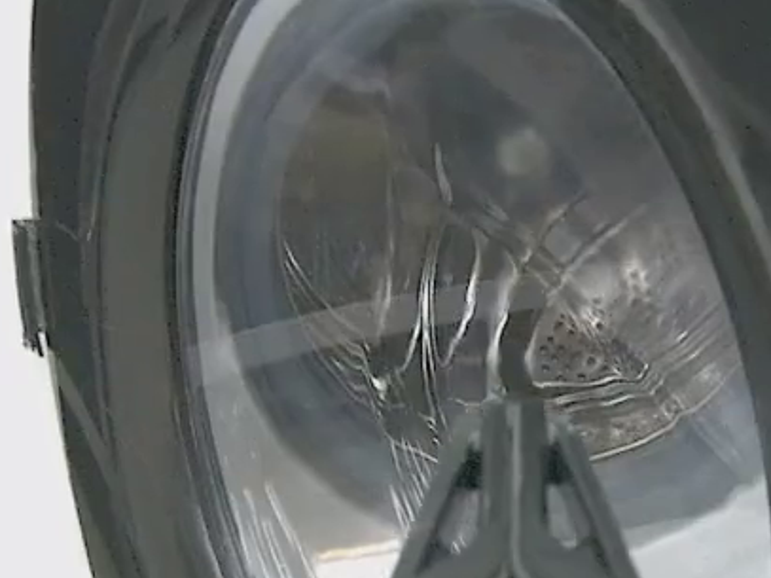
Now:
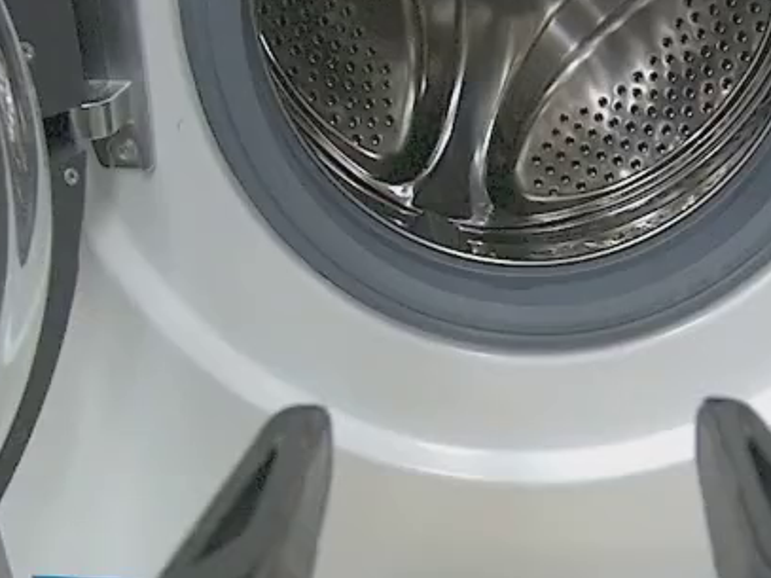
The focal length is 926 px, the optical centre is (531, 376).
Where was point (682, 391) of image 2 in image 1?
out of view
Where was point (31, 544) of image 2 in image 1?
out of view
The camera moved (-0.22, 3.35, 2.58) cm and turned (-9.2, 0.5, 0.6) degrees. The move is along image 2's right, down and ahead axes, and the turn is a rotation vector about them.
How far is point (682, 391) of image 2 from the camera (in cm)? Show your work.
Match in image 1: out of view, so can't triangulate
Estimated depth: about 53.3 cm
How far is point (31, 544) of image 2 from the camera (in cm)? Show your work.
Match in image 1: out of view, so can't triangulate
Estimated depth: about 55.7 cm
